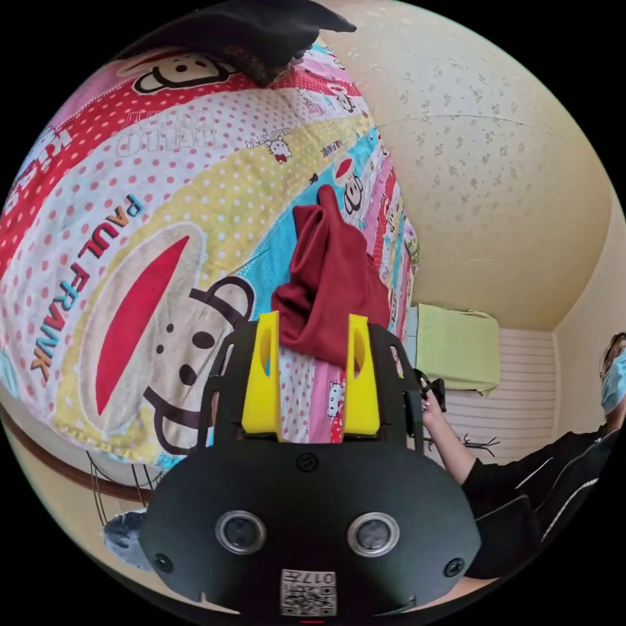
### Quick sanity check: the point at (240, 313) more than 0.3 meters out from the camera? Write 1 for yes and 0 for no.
0

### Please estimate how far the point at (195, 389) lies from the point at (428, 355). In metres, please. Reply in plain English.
Close to 2.34 meters.

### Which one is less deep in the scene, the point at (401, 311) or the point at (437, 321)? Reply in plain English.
Going with the point at (401, 311).

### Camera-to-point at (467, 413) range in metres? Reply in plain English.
That's 1.77 meters.

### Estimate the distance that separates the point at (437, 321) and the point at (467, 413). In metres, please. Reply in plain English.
1.35 meters or so.

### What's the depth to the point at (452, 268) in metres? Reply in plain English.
1.56 meters, roughly.

